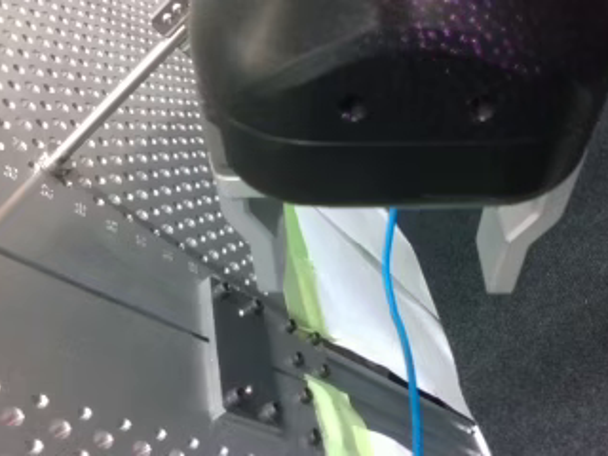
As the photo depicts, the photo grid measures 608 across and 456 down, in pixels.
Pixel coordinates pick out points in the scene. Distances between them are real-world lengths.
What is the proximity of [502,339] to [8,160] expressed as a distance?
0.589 metres

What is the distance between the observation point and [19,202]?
301mm

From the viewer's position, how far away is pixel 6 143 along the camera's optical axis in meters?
0.321

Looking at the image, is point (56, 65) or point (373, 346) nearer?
point (56, 65)

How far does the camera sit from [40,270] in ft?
0.933

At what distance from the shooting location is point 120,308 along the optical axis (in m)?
0.308

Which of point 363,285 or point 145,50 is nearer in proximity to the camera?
point 145,50

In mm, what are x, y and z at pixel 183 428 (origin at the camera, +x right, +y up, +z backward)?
(-60, -99, -289)

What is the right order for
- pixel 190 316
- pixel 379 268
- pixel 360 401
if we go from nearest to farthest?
pixel 190 316 < pixel 360 401 < pixel 379 268

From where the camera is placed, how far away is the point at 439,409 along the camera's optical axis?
59.2cm

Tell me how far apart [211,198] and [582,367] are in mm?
446

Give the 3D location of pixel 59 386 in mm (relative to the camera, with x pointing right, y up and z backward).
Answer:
(-103, -67, -251)

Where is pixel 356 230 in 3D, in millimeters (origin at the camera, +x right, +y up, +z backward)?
(66, -4, -729)

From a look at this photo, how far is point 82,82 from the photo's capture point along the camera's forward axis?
42.0 cm

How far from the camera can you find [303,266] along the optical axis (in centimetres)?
51.6

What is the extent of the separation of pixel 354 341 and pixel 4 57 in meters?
0.334

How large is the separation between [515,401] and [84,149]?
524 mm

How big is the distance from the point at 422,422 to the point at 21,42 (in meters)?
0.449

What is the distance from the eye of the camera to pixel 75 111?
0.390 meters

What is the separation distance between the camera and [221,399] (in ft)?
1.036

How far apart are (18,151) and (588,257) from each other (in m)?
0.637

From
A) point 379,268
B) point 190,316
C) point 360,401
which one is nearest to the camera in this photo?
point 190,316

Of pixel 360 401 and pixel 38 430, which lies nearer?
pixel 38 430
